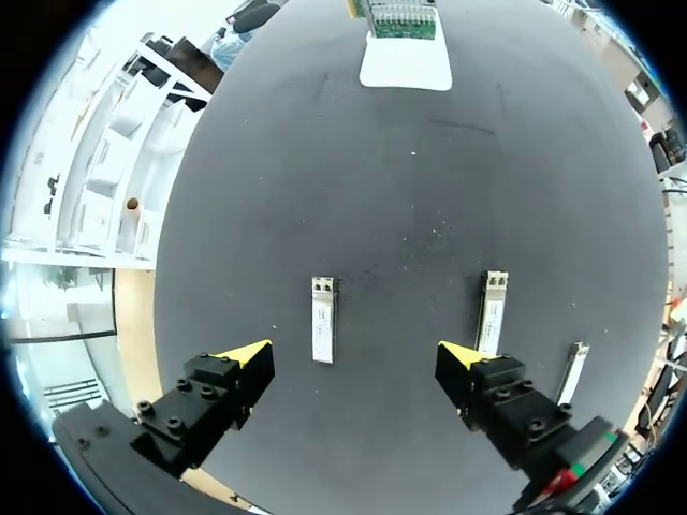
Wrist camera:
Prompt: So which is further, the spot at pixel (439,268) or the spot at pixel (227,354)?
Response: The spot at pixel (439,268).

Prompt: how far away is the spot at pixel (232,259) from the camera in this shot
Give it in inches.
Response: 6.7 inches.

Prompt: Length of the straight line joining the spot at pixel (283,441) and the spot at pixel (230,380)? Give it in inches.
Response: 5.9 inches.

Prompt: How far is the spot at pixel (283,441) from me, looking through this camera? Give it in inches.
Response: 5.9 inches.

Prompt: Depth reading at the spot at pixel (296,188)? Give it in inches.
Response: 6.3 inches.

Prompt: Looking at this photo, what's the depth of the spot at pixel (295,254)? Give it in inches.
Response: 6.2 inches.

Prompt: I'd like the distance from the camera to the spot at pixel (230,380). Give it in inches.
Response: 2.5 inches.

